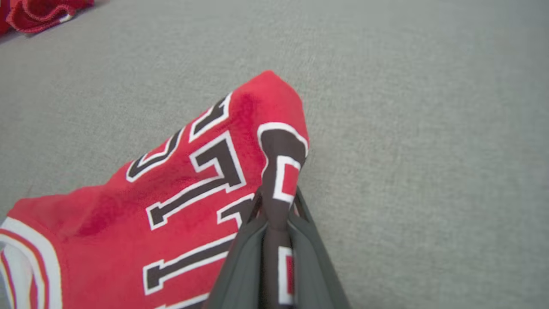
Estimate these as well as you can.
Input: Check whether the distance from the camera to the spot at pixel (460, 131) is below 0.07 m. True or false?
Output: False
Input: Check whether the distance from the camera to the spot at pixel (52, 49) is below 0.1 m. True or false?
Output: False
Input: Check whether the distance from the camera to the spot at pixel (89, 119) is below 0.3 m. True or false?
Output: True
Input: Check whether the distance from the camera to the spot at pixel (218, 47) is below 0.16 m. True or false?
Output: False
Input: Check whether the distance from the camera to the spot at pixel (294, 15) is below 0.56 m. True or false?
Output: True
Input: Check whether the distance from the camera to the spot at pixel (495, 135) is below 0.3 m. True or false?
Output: True
